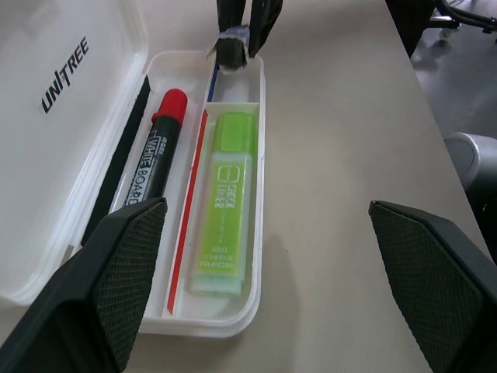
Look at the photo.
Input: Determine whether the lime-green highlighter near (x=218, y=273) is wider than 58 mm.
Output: No.
